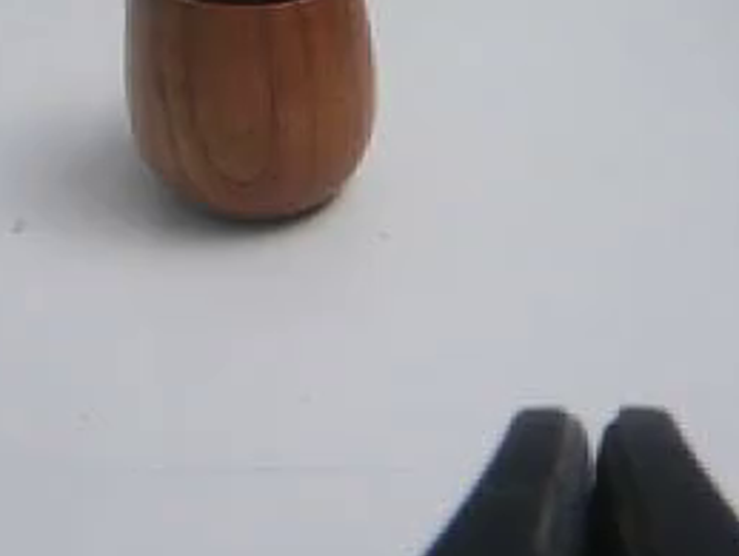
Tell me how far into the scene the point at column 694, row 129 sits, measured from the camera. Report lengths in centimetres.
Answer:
50.7 centimetres
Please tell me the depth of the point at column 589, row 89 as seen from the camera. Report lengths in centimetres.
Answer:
53.0 centimetres
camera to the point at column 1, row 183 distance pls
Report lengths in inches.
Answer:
18.6 inches
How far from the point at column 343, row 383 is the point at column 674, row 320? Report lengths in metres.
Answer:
0.103 metres
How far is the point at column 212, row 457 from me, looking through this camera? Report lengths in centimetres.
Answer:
37.6 centimetres
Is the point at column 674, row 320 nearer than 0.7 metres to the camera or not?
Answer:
yes
